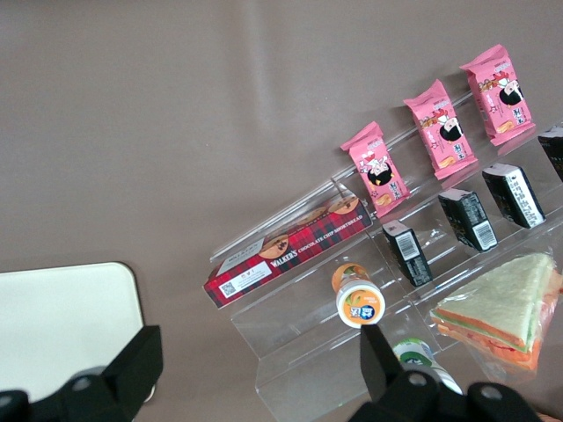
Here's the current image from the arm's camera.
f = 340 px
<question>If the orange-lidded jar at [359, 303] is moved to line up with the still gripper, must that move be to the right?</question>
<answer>no</answer>
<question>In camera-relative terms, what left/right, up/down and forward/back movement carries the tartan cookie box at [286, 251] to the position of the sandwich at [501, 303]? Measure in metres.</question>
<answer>right 0.221 m / down 0.043 m / back 0.104 m</answer>
